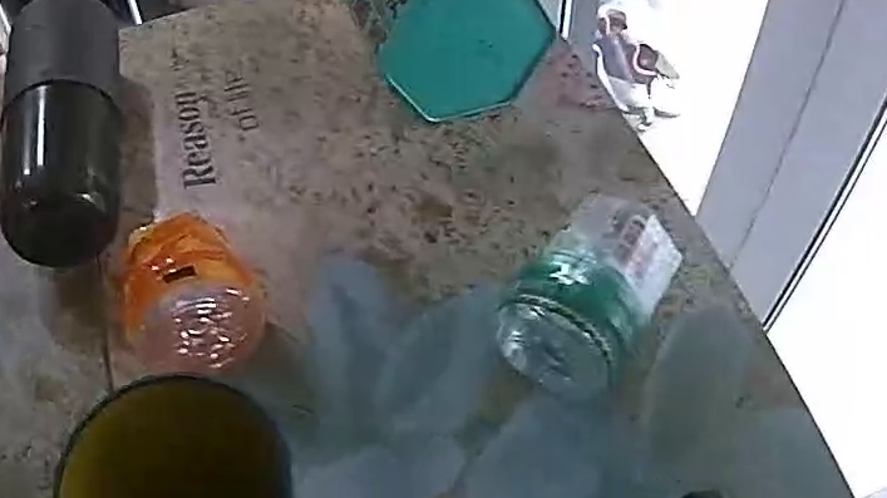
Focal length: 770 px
If every pixel's x is replaced by the image width minus x, which side of the black cylinder at x=58, y=121 does the green plastic bottle at x=581, y=301 land on, right or left?
left
Suppose the robot picks up the green plastic bottle at x=581, y=301, then the cup. Which way does its hand move between the picks, left or right?
left
Trimming one side off the image so that the cup stays in, which side goes, the right or left?
right
A crop window starts centred on the image; to move it farther from the black cylinder at x=58, y=121, should it slide left or right?
right
Sorting items by how far they are from the camera, farthest first, does the cup come after the black cylinder at x=58, y=121?
yes
Suppose scene points in front of the lens get negative z values. Which object's z is the minimum of the two, the cup or the black cylinder at x=58, y=121?
the black cylinder
